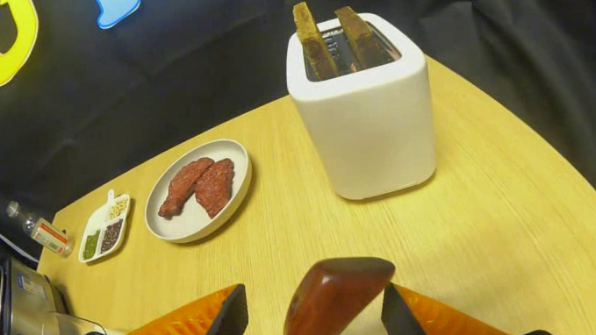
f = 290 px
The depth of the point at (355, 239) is 0.277 m.
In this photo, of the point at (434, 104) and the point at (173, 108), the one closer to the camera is the point at (434, 104).
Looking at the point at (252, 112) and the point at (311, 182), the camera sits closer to the point at (311, 182).
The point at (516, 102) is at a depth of 0.556 m.
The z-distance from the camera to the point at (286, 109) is 0.528 m.
